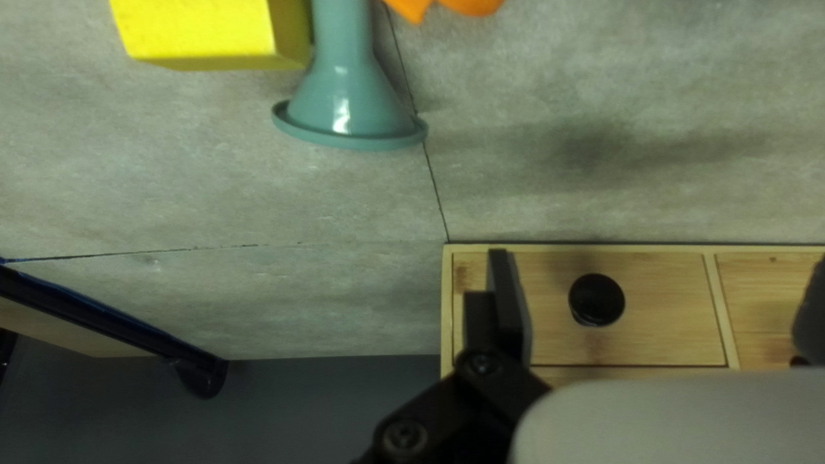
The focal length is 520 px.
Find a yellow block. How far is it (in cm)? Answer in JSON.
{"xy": [203, 26], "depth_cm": 13.0}
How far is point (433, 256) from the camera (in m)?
0.35
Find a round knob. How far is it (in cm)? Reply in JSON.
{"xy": [596, 300], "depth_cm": 28.7}
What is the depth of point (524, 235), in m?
0.32
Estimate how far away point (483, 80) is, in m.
0.20
